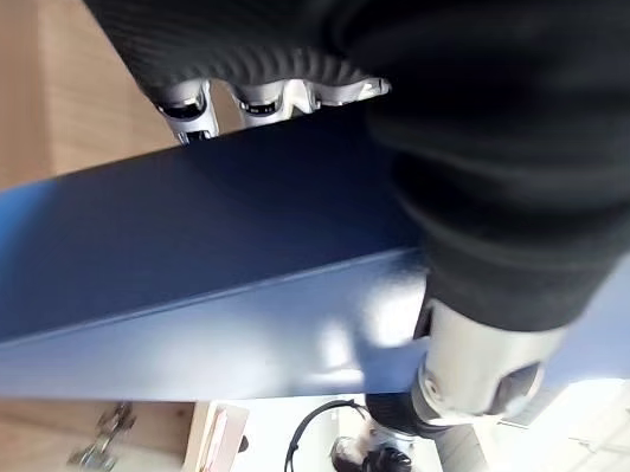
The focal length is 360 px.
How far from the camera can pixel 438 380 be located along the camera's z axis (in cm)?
11.6

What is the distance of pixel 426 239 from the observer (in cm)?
7.4

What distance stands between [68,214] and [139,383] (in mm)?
75

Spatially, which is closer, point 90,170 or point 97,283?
point 97,283

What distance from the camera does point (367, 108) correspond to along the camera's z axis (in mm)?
71

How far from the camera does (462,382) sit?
0.354 ft

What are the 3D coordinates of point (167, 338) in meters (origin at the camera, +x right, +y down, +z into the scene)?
(-0.048, 0.034, 0.114)

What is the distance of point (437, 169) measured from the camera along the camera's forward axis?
2.55 inches

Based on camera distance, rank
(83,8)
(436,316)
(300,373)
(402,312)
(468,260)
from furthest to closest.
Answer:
(83,8) → (300,373) → (402,312) → (436,316) → (468,260)

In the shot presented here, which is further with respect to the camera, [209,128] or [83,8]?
[83,8]

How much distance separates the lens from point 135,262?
0.10 meters

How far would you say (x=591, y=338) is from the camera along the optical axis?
6.54 inches

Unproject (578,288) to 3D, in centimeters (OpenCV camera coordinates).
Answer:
(5.0, 1.0, 6.7)

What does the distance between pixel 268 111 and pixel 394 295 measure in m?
0.08

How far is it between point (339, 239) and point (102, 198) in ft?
0.27

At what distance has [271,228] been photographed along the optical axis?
0.323ft

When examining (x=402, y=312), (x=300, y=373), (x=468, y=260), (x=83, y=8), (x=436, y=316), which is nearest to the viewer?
(x=468, y=260)

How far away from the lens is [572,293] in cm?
6.9

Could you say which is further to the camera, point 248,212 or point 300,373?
point 300,373

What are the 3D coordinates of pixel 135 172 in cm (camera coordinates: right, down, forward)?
(-6.1, -2.2, 12.5)

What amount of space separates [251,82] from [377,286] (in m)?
0.06

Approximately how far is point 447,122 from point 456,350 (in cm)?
6.7

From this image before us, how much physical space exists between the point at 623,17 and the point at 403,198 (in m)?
0.04
